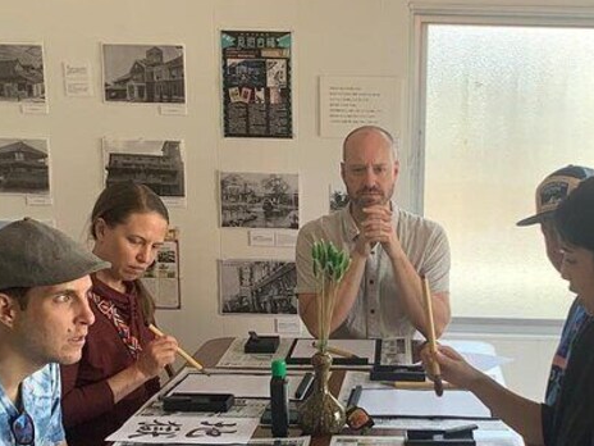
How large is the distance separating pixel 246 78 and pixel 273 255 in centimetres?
68

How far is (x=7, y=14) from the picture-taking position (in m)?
3.14

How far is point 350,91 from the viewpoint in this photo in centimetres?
303

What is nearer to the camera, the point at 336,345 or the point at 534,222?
the point at 534,222

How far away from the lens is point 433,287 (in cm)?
243

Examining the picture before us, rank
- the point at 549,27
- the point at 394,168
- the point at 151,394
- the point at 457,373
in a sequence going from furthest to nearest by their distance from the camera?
the point at 549,27 > the point at 394,168 > the point at 151,394 > the point at 457,373

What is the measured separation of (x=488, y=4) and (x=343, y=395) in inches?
71.4

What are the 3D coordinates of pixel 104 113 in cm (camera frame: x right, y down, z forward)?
(-72, -41, 315)

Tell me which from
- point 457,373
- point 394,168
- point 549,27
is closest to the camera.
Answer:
point 457,373

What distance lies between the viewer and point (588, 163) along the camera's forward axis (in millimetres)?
3053

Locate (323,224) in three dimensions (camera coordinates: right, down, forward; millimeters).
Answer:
(85, 7, 2530)

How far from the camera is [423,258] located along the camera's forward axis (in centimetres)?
246

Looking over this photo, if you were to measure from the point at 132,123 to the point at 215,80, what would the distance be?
36 cm

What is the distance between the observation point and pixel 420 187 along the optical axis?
3130 millimetres

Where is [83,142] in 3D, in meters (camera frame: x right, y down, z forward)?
(-0.80, -0.30, 3.17)

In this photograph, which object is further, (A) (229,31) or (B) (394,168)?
(A) (229,31)

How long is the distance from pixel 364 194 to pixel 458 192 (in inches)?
33.7

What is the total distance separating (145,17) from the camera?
10.1ft

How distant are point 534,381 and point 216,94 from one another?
5.53 ft

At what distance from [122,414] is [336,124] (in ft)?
4.96

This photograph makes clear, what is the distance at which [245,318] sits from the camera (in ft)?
10.4

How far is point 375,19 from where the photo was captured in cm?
300

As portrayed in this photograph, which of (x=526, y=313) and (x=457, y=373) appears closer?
(x=457, y=373)
